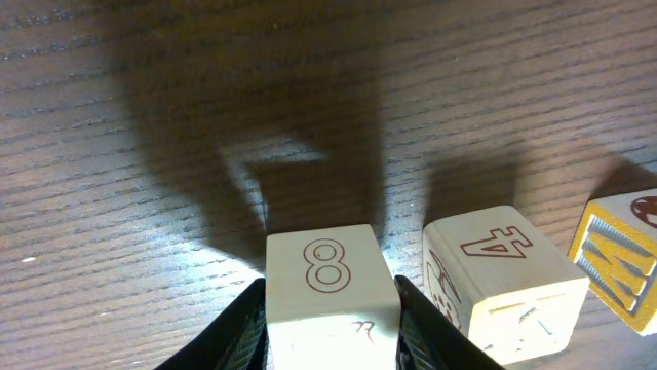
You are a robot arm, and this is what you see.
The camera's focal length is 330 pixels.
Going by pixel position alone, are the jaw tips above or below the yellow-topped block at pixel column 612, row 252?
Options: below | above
below
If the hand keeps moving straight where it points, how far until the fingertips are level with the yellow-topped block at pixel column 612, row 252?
1.3 cm
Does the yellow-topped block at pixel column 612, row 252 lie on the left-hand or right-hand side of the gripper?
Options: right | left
right
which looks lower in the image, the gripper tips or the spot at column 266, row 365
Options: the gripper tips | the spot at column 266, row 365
the spot at column 266, row 365
